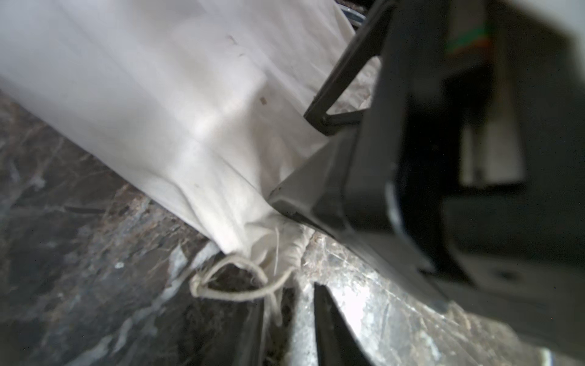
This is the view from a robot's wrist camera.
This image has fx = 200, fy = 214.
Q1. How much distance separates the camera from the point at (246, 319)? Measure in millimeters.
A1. 71 mm

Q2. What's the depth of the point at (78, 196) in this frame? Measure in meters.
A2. 0.100 m

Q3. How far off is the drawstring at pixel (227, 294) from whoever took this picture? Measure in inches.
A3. 4.0 in

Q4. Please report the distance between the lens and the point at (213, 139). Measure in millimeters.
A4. 114 mm

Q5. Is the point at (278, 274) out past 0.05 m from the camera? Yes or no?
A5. yes

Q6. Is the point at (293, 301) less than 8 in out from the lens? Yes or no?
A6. yes

